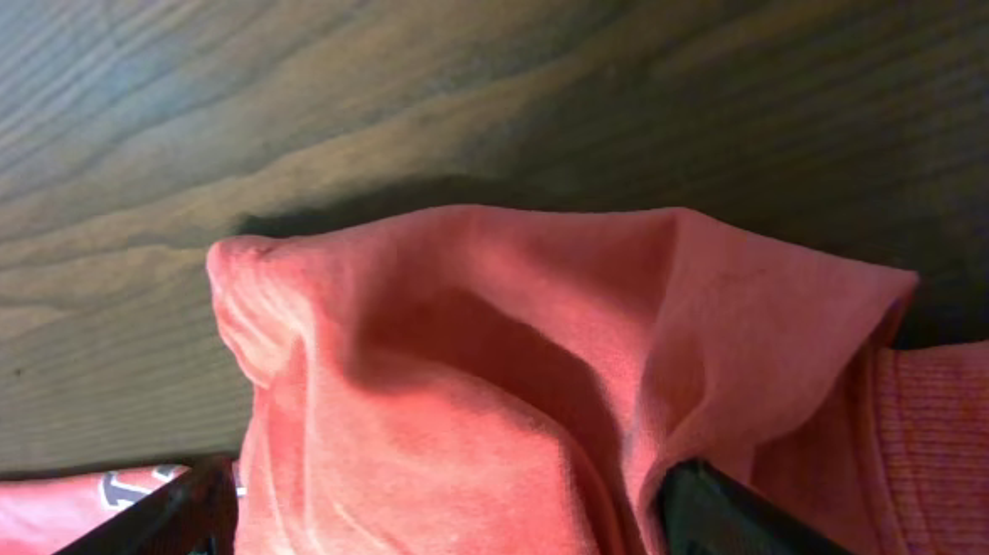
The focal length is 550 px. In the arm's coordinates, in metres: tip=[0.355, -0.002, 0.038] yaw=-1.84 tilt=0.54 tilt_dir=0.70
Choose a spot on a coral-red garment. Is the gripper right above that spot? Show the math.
Coral-red garment: at (502, 355)
Going straight down, the gripper lands at: (493, 454)
Gap right in the image: about -0.003 m
Gap up in the image: about 0.018 m
Image right, in the arm's axes = (cos(yaw), sin(yaw)) = (cos(-1.84), sin(-1.84)) = (-0.266, -0.964)
Image up, in the arm's axes = (-sin(yaw), cos(yaw)) = (0.964, -0.266)
Move = gap right * image right + gap up * image up = -0.003 * (-0.266, -0.964) + 0.018 * (0.964, -0.266) = (0.018, -0.002) m
New position = tip + move = (0.355, -0.002) + (0.018, -0.002) = (0.373, -0.004) m
Length of the move = sqrt(0.018^2 + (-0.002)^2) = 0.018 m
Lined up (within 0.02 m)? 0.018 < 0.02, so yes
